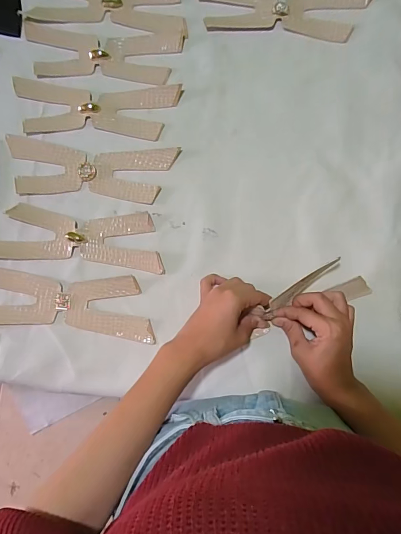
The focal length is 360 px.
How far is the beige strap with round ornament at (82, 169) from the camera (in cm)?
48.9
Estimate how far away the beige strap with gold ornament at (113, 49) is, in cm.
51.2
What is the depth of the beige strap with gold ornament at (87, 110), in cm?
50.0
